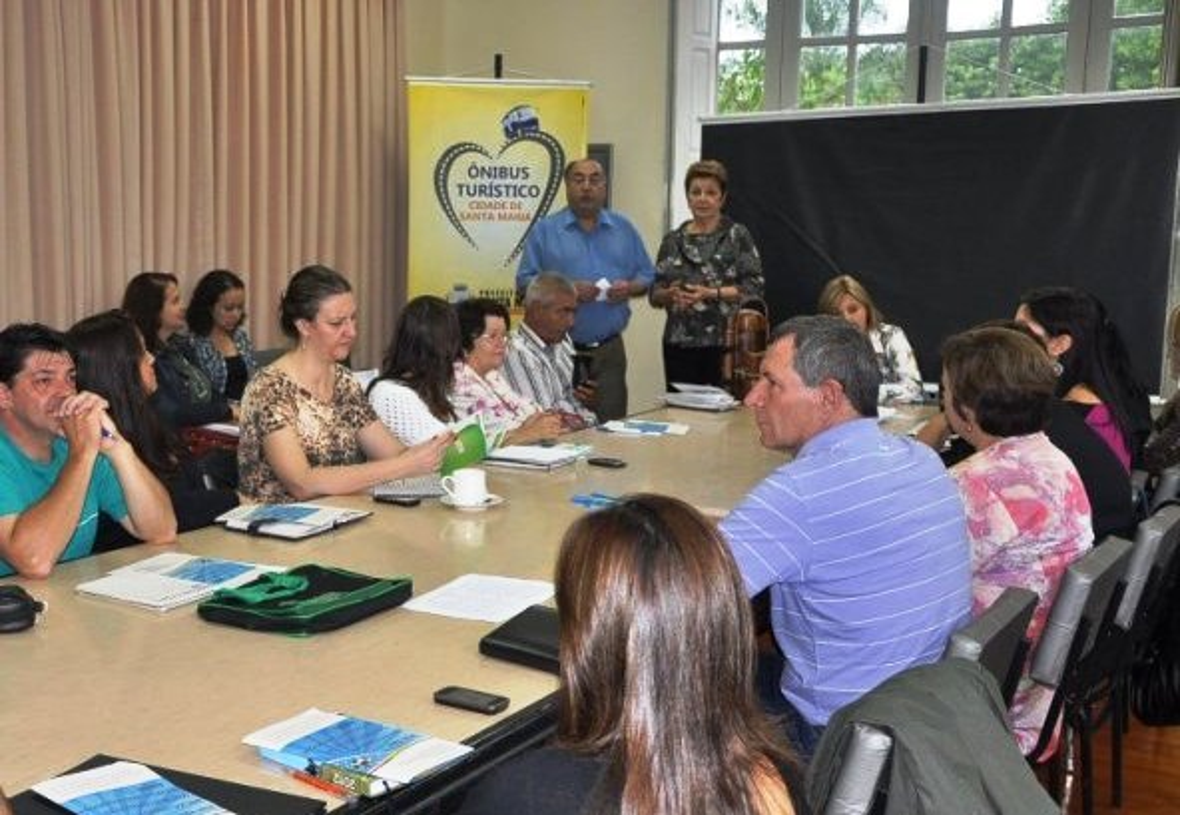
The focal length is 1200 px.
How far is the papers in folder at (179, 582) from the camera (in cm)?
221.5
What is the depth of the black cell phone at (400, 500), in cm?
295.9
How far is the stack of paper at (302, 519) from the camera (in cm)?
269.1
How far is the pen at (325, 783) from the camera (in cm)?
145.3
